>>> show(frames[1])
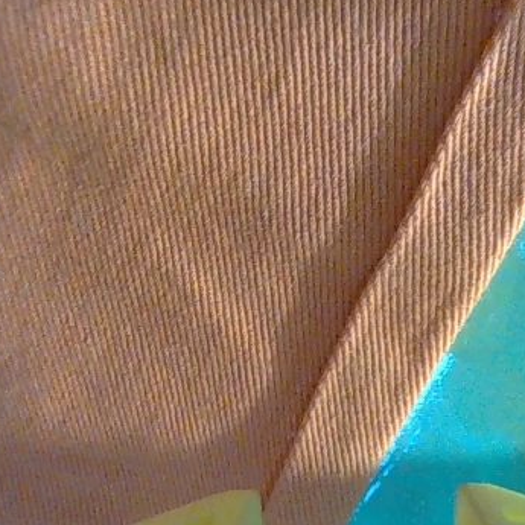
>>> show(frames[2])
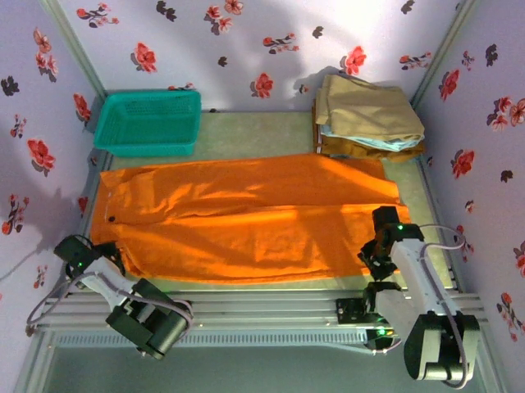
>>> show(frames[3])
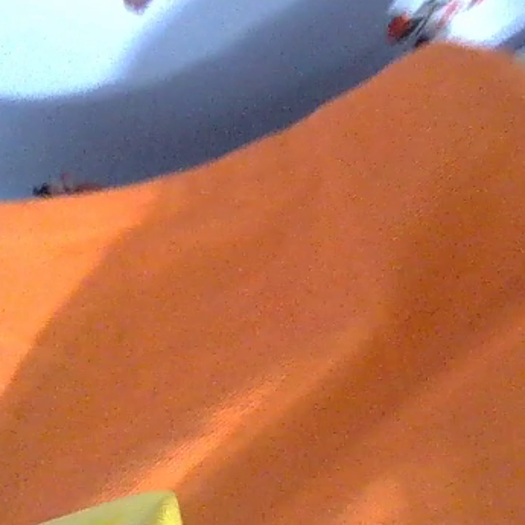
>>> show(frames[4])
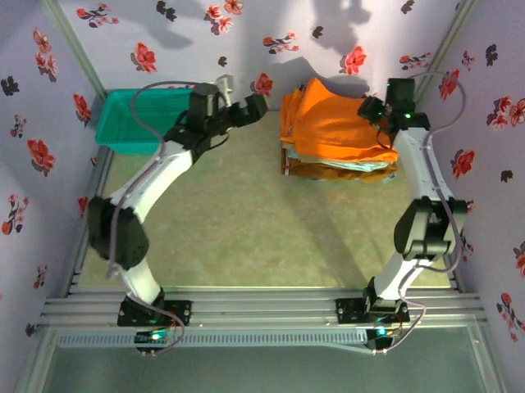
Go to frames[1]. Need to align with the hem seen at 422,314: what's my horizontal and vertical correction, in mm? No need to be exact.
right 11 / up 23

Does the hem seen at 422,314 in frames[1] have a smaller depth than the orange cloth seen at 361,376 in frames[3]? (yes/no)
yes

